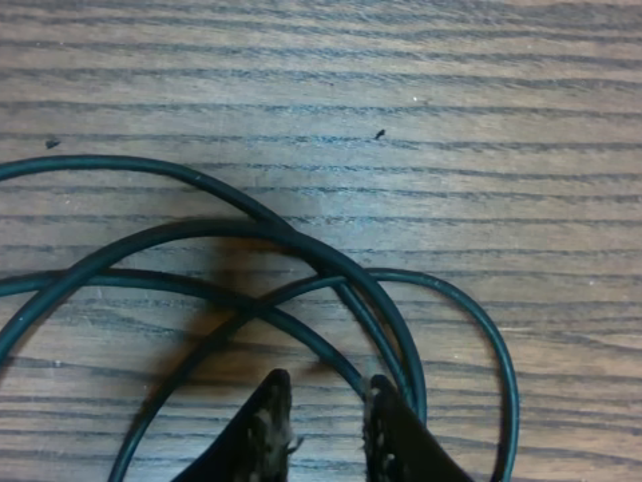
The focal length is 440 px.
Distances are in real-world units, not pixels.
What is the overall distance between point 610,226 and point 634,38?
0.198ft

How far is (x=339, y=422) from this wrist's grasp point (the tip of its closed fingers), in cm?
3.0

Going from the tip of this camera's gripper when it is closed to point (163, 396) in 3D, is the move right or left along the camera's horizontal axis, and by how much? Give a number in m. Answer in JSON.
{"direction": "left", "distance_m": 0.042}

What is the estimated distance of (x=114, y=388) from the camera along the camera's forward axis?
11.1 cm

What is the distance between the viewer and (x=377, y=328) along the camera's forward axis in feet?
0.395

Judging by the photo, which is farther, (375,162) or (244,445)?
(375,162)

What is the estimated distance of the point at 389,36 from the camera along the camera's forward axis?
4.77 inches

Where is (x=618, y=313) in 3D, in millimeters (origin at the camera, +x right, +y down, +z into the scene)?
(94, 23, 132)

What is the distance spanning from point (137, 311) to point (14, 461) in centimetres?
4.6

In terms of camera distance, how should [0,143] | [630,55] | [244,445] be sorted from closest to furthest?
[244,445]
[0,143]
[630,55]

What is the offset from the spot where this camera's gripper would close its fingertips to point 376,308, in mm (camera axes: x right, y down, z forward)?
(13, -15, 26)

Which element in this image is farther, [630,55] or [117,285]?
[630,55]

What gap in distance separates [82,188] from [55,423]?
5.9 cm

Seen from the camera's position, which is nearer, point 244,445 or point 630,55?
point 244,445

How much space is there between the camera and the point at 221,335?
0.373ft

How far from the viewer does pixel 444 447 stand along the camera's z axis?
124 millimetres

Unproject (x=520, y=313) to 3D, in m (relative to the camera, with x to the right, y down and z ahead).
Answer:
(0.060, 0.022, 0.128)

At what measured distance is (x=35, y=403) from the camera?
4.28 inches

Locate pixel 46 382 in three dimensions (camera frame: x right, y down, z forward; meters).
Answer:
(-0.068, 0.035, 0.109)

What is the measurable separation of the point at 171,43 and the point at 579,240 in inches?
5.10

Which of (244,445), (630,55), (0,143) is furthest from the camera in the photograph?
(630,55)

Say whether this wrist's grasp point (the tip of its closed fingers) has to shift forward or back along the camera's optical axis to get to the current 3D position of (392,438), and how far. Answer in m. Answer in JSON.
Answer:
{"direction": "back", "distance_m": 0.029}

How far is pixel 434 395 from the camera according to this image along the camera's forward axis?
12.4cm

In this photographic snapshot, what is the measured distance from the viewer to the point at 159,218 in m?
0.113

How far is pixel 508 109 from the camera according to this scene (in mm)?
127

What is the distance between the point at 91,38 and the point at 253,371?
95mm
